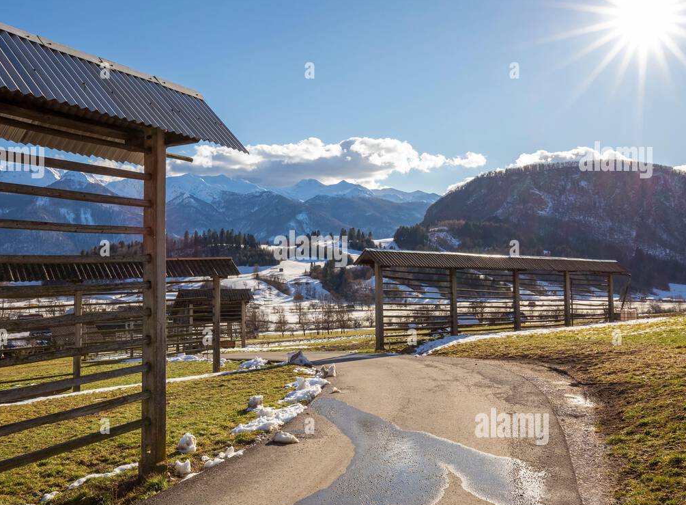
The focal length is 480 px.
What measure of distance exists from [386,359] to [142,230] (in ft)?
44.6

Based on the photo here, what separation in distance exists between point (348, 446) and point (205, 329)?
772 inches

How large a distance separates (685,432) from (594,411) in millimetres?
2360

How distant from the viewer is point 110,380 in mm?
17622

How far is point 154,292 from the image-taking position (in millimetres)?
6558

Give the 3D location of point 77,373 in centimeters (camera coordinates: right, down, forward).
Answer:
(-852, 387, 1456)

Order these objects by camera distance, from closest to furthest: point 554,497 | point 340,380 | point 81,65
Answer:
point 554,497 → point 81,65 → point 340,380

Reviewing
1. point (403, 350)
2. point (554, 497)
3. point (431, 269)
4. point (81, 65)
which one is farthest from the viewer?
point (431, 269)

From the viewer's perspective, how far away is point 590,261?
35488 mm

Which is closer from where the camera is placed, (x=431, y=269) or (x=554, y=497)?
(x=554, y=497)

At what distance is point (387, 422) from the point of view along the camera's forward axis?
29.1 feet

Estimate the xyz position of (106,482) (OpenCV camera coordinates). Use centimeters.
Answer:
(-305, 296, 580)

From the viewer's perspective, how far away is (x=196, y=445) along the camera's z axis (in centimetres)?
731

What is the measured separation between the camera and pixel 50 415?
551cm

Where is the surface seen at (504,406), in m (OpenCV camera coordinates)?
(3.26, 3.16, 9.80)

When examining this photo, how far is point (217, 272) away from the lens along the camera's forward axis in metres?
19.2

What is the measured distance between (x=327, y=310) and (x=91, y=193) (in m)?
59.8

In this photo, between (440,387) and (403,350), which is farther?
(403,350)

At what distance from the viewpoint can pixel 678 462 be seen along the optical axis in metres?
6.03

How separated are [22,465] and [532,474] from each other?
20.4 ft

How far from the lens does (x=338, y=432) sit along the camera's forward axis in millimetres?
8222

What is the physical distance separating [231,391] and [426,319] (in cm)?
1639

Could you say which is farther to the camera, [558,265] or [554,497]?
[558,265]
